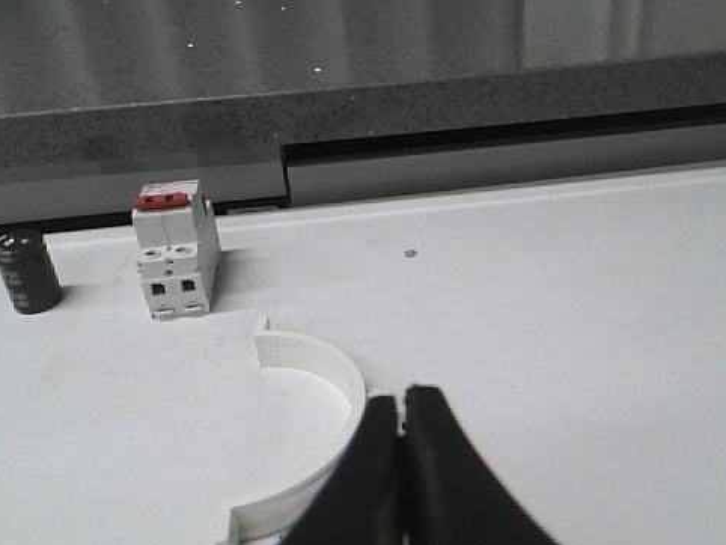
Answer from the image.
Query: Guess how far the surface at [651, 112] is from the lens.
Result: About 58.1 centimeters.
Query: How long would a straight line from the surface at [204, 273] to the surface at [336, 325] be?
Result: About 8.8 centimeters.
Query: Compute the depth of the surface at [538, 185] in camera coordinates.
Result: About 57.4 centimeters.
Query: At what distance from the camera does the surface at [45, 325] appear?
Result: About 46.7 centimeters.
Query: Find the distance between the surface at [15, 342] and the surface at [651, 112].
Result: About 48.4 centimeters.
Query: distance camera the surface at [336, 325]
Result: About 44.2 centimeters.
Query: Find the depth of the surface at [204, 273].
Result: About 45.6 centimeters.
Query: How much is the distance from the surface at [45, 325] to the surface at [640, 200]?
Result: About 41.5 centimeters.
